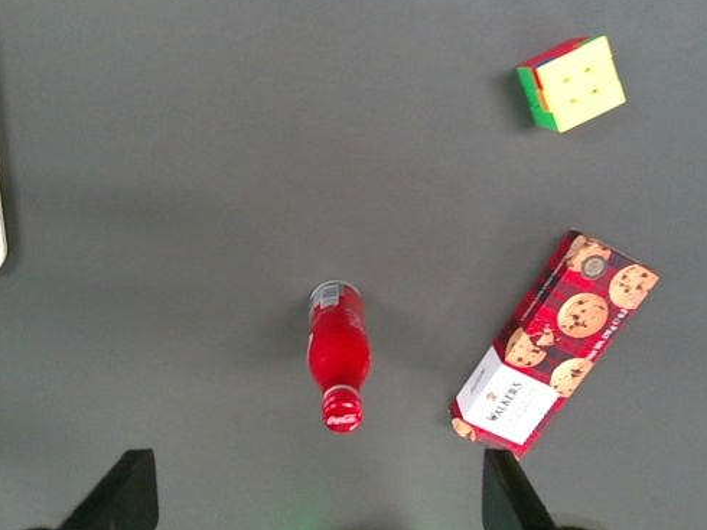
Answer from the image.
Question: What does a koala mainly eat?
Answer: Eucalyptus leaves

Question: Tell me the distance between the camera and the cookie box at (x=554, y=342).
Answer: The camera is 21.5 in from the cookie box at (x=554, y=342).

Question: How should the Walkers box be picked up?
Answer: Grip its sides gently without crushing it.

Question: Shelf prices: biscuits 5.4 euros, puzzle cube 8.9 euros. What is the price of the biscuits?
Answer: The biscuits cost 5.4 euros.

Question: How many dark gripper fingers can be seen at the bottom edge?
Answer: There are two dark gripper fingers.

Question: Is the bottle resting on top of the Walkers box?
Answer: No, the bottle is lying on the grey surface, apart from the box.

